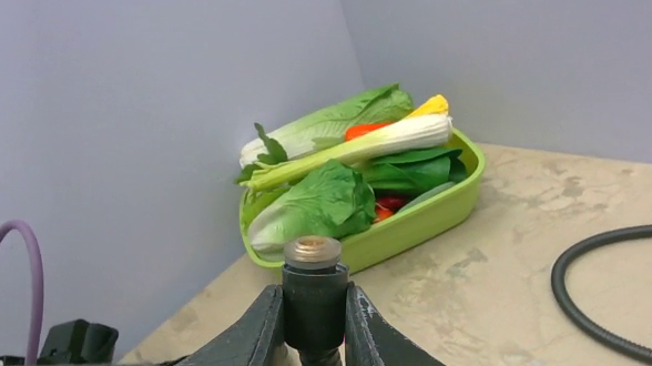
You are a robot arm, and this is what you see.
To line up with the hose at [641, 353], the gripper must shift right.
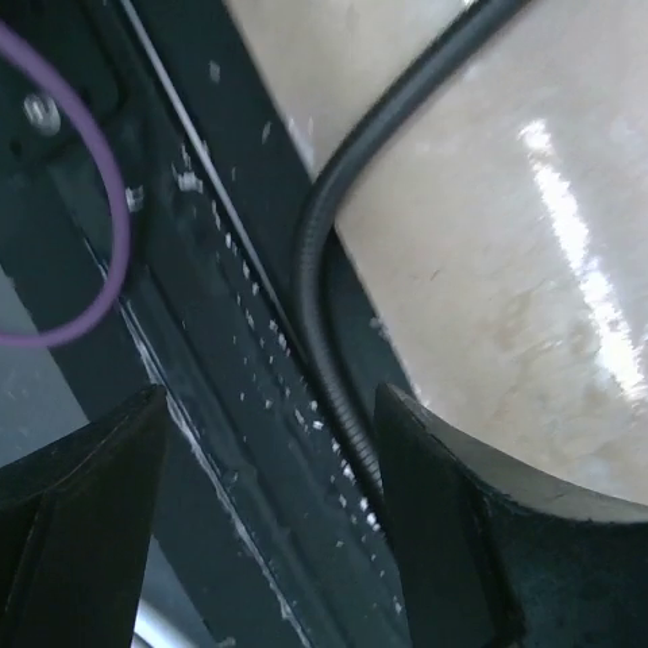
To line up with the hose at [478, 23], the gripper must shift right.
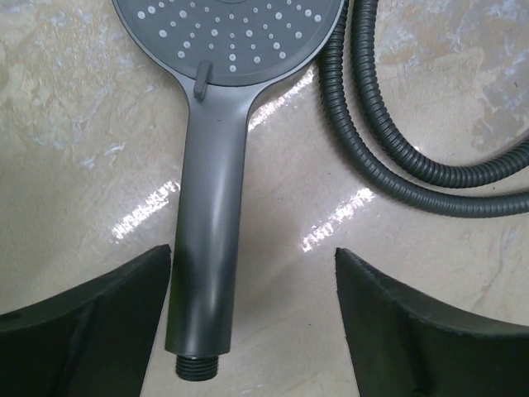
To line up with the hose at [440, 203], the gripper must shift right.
